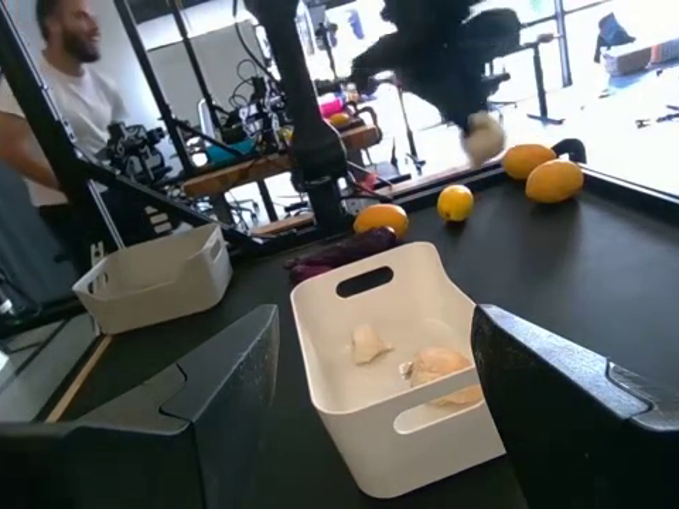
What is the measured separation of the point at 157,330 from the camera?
62.3 centimetres

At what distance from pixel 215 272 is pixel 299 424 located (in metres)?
0.320

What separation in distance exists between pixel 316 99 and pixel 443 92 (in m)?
0.320

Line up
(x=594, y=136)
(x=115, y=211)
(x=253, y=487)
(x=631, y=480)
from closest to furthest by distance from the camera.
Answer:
(x=631, y=480), (x=253, y=487), (x=115, y=211), (x=594, y=136)

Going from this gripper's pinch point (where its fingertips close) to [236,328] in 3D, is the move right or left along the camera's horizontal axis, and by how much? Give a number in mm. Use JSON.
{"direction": "left", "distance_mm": 32}

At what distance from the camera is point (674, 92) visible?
336.9cm

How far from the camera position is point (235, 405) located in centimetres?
7.5

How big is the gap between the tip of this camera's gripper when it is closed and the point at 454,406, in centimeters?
24.2

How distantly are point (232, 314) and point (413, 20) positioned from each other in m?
0.406

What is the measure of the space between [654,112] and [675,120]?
16.3 centimetres

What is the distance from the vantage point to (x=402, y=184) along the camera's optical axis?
32.62 inches

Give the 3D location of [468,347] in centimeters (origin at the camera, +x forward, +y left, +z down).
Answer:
(38.7, -11.0, 7.8)

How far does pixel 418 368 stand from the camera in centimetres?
34.6

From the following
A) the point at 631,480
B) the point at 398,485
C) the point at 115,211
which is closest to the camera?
the point at 631,480

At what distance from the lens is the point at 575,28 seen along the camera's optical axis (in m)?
3.596

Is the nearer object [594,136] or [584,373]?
[584,373]

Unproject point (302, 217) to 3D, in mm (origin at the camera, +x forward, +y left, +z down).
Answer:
(817, 66, -66)

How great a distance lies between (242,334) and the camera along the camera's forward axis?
3.47 inches

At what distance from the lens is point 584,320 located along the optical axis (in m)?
0.390

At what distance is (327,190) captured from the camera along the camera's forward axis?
730mm

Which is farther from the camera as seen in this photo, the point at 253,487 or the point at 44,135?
the point at 44,135

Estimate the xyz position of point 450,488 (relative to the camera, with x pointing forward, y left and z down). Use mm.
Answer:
(283, -69, 145)

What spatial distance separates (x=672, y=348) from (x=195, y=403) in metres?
0.384

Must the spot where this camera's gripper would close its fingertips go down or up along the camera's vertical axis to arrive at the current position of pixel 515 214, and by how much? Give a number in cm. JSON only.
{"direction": "up", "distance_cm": 7.4}

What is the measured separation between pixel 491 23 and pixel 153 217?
0.651 m

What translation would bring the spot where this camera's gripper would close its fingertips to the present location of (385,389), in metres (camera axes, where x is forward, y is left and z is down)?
(0.271, -0.027, 0.093)
